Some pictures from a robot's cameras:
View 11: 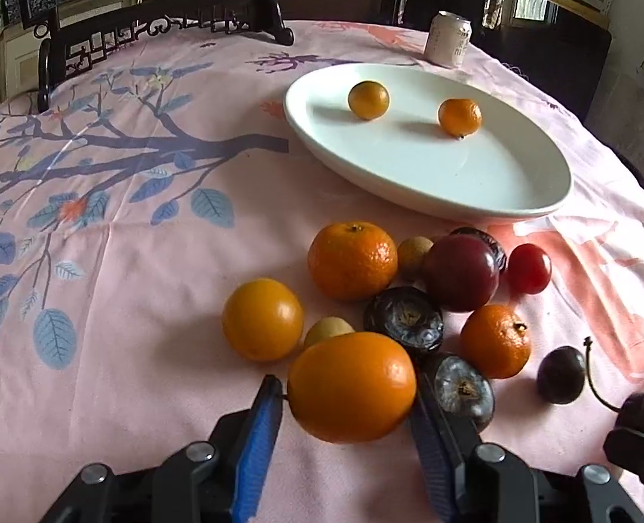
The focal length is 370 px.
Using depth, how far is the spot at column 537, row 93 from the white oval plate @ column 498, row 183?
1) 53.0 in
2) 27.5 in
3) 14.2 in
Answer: 3)
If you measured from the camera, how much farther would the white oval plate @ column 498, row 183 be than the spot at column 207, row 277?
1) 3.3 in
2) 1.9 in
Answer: 1)
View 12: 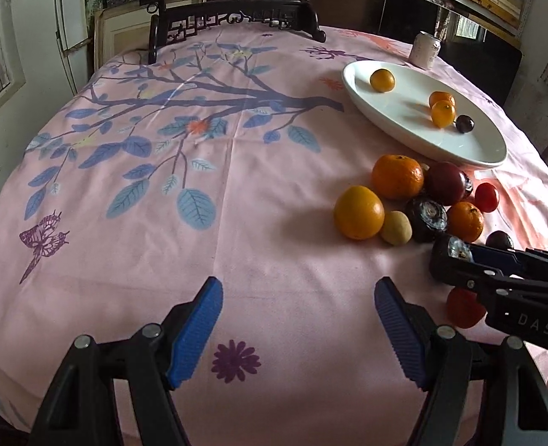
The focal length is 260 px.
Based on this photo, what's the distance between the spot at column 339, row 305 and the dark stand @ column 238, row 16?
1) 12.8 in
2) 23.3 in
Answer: 2)
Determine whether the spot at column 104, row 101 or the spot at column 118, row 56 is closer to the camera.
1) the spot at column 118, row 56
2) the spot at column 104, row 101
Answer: 2)
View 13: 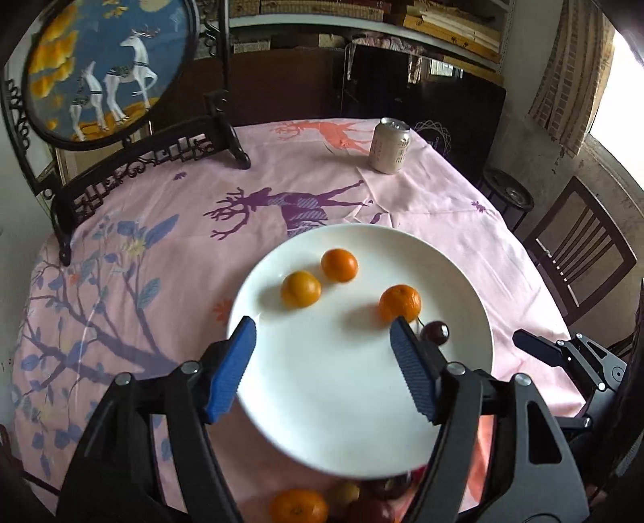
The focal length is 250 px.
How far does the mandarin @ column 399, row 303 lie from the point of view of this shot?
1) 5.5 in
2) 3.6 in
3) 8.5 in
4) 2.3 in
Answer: 3)
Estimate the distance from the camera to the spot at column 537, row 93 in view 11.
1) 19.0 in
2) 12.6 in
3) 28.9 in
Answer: 1)
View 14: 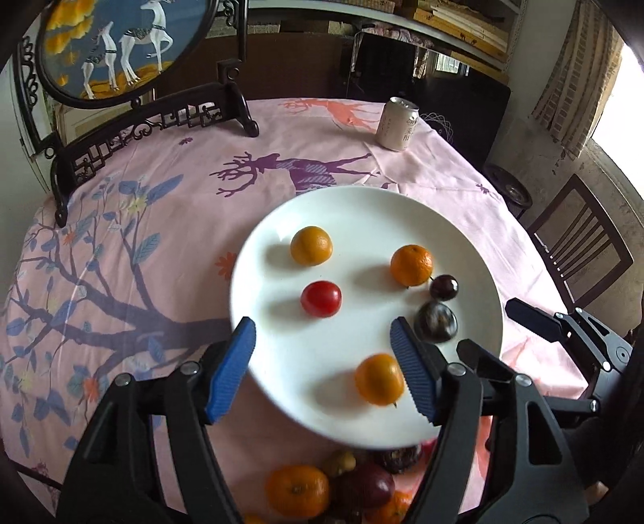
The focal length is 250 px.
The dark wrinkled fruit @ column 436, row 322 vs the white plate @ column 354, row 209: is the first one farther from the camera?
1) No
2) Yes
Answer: 1)
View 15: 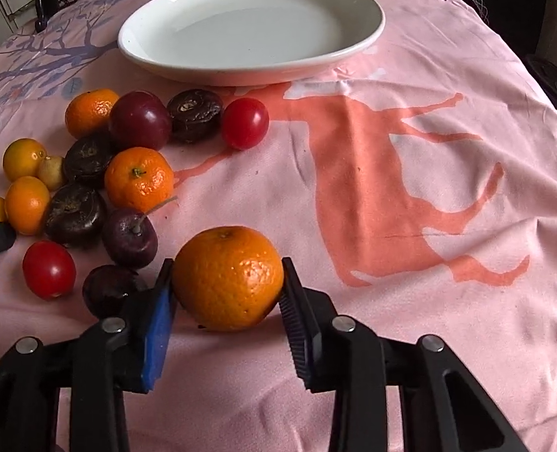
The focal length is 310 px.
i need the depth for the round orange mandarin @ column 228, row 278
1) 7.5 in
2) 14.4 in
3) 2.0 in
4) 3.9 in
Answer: 4)
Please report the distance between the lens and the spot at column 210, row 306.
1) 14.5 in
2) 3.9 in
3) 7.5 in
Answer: 2)
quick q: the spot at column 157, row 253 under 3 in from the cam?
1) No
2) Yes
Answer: 1)
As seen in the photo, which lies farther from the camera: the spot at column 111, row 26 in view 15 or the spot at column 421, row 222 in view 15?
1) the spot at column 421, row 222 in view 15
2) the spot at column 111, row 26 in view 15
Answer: 2)
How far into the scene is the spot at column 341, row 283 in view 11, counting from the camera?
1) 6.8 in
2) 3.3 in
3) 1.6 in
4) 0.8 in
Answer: 1)
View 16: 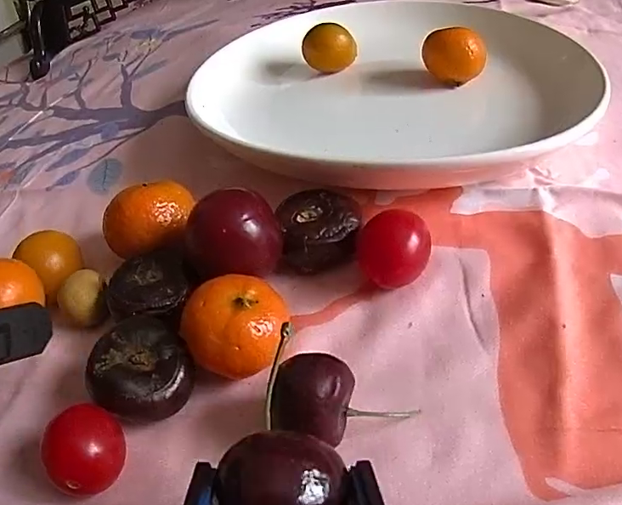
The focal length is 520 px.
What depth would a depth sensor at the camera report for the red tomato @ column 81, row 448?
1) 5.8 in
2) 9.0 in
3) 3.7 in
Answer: 1)
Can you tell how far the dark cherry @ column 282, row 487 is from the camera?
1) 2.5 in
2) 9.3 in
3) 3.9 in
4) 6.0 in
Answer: 3)
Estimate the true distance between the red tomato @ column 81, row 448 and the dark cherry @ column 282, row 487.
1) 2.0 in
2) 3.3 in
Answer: 2)
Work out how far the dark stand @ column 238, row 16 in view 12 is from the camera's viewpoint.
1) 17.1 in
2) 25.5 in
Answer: 1)
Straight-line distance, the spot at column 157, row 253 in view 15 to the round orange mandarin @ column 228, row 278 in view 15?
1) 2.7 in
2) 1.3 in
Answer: 1)
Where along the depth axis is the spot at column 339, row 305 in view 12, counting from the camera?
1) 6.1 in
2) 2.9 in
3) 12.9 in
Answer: 1)
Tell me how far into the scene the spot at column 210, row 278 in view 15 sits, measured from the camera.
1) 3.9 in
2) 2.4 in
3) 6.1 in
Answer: 1)
